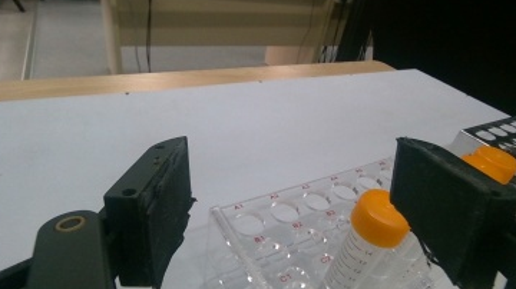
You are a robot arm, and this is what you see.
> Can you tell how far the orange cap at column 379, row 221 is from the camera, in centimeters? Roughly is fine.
11 centimeters
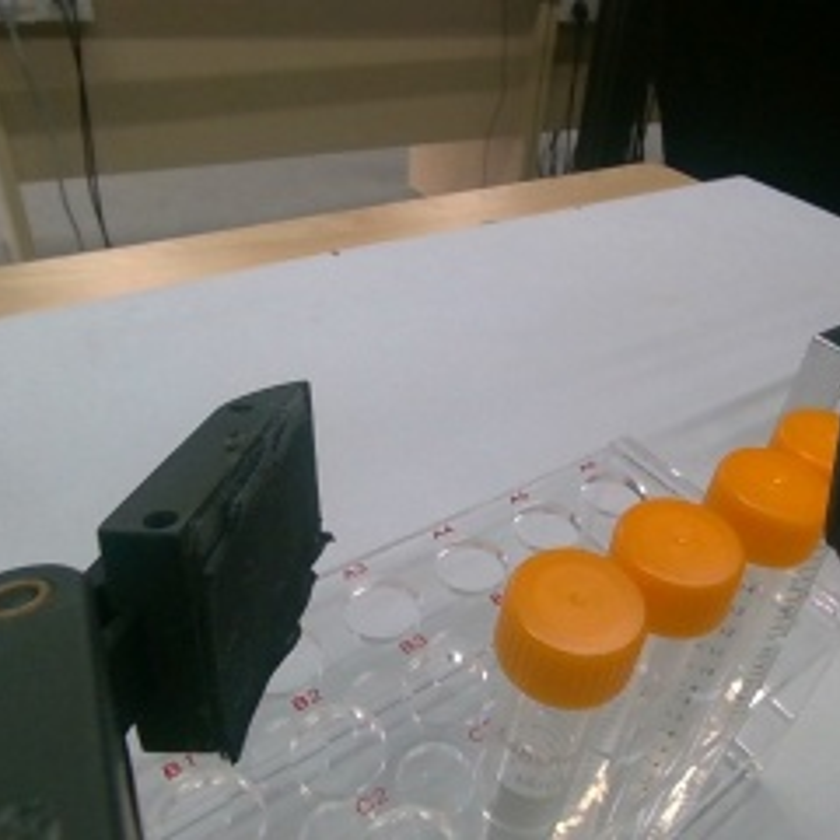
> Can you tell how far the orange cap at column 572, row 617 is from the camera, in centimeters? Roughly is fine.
10 centimeters
